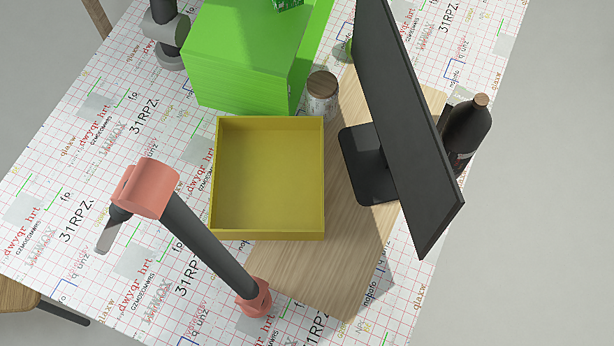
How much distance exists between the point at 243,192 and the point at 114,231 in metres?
0.434

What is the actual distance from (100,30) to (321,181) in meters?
1.607

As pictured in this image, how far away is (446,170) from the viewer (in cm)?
87.9

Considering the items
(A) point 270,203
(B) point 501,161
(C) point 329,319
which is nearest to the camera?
(C) point 329,319

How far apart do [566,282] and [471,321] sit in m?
0.425

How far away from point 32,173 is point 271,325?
710 millimetres

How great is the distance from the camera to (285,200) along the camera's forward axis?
51.24 inches

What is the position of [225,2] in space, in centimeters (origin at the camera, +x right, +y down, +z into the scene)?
(-19.1, -40.3, 126.7)

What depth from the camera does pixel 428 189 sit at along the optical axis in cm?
99.1

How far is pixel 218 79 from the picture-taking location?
1.266 metres

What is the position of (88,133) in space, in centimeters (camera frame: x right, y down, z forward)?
(-56.5, -10.3, 138.4)

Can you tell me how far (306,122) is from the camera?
1344 millimetres

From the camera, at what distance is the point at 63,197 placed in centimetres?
131.1

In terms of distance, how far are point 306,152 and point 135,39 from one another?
1.956ft

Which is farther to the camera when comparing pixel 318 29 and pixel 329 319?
pixel 318 29

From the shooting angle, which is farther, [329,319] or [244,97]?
[244,97]

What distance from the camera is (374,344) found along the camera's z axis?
3.829 ft

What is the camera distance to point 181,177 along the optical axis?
4.367 feet

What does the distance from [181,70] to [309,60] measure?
35.2 cm

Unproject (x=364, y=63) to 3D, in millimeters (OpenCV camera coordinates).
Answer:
(135, -257, 1263)

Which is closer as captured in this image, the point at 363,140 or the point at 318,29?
the point at 363,140

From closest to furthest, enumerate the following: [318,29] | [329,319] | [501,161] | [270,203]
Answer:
[329,319] < [270,203] < [318,29] < [501,161]

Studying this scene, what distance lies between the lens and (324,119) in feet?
4.495
